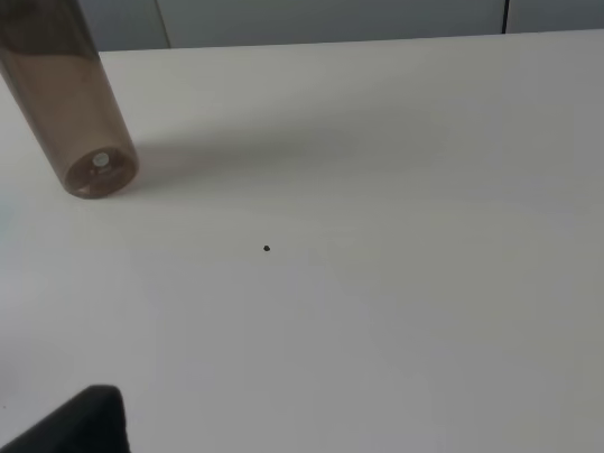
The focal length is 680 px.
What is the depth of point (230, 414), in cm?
40.2
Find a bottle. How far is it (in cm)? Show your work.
Position in the image: (70, 95)
Edges: (13, 94), (99, 60)
Size in the image = sqrt((99 - 13)**2 + (94 - 60)**2) = 92 px
Actual size ~ 6.1 cm
Depth = focal length * actual size / size in the image = 680 * 6.1 / 92 = 45.1 cm
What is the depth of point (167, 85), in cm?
64.3
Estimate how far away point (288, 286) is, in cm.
46.6
